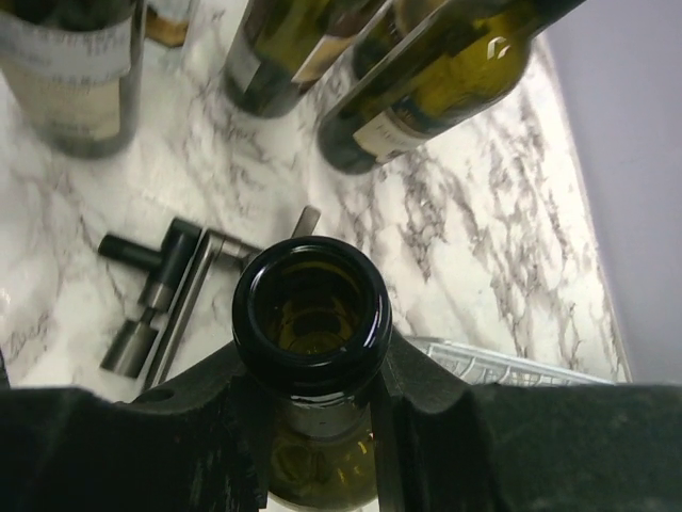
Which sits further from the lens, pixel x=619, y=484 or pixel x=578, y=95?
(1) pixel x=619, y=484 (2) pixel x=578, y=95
2
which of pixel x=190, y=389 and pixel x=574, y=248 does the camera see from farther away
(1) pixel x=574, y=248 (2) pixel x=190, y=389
1
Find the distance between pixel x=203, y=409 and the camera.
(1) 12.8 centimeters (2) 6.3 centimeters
2
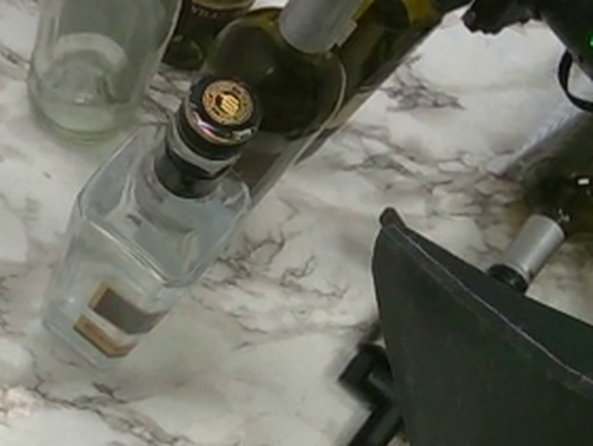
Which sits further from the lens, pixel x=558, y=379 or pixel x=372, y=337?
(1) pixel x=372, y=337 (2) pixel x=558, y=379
1
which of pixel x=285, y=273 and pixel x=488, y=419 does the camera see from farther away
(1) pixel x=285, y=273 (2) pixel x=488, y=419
1
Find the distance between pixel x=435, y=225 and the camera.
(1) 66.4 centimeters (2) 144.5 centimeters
1
